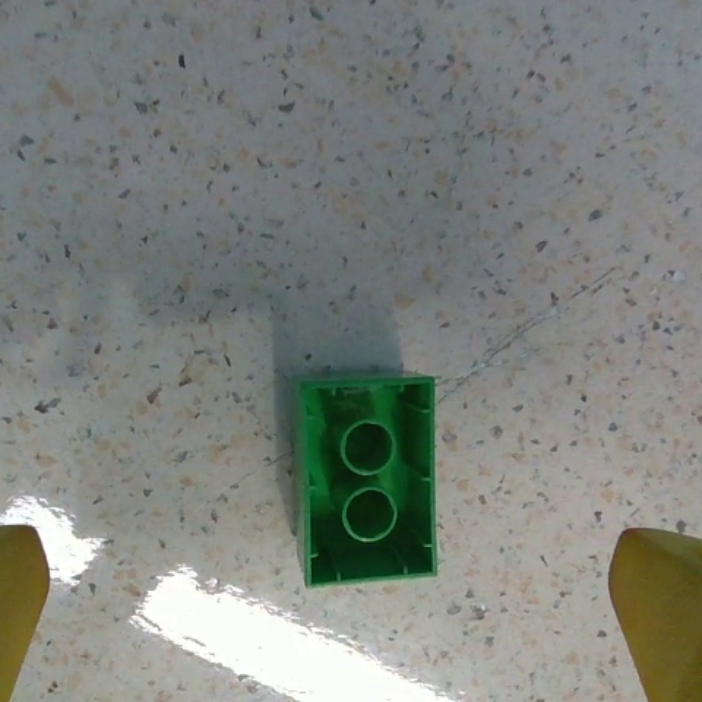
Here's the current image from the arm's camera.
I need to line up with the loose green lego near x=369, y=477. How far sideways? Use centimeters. 1.1 cm right
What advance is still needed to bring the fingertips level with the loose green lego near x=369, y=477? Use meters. 0.042 m
